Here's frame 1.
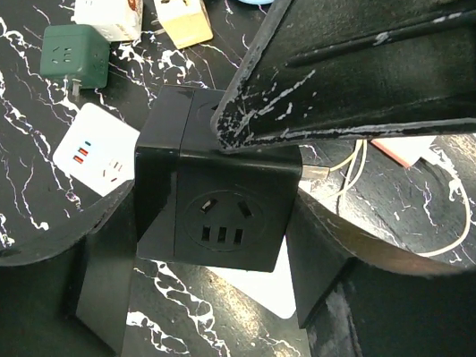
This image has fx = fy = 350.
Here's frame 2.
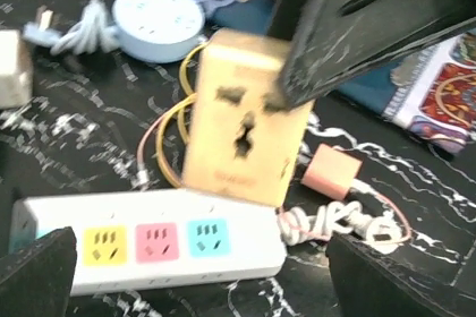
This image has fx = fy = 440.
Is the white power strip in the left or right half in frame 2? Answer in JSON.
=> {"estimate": "left"}
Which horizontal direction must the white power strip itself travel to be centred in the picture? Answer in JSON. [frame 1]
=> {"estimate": "right"}
